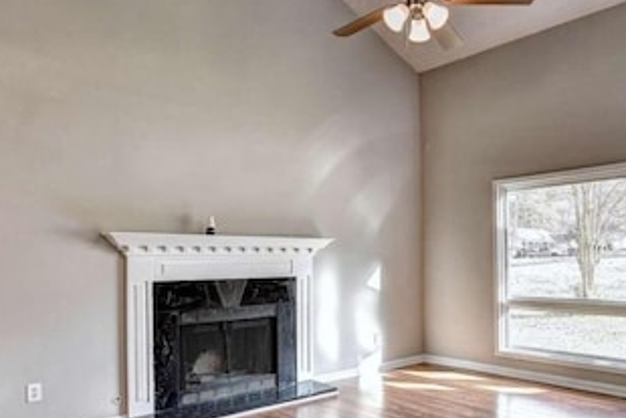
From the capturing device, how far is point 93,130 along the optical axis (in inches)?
184

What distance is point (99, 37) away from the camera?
4.76 metres

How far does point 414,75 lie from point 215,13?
7.89 feet

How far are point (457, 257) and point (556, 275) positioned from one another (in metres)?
1.23

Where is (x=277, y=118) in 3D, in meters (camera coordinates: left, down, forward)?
(0.26, -0.84, 5.52)

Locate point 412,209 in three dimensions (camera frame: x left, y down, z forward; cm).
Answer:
(-123, 1, 641)

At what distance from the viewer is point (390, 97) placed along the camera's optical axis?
6321 mm

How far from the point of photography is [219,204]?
5159 mm

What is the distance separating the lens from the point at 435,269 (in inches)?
246

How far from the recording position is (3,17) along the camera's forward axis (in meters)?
4.44

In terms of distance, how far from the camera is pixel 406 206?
20.9 ft

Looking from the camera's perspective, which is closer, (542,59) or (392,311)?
(542,59)

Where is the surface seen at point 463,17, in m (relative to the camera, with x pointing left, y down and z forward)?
(-1.58, -1.95, 5.56)

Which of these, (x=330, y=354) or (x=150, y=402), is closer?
(x=150, y=402)

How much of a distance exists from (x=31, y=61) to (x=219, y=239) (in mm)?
1772

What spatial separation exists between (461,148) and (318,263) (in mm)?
2063

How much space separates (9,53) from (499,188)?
4230 mm

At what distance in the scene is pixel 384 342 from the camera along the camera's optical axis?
19.8ft

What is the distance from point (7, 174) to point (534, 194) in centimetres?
443

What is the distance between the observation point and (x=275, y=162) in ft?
18.0

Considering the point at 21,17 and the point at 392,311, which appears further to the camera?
the point at 392,311
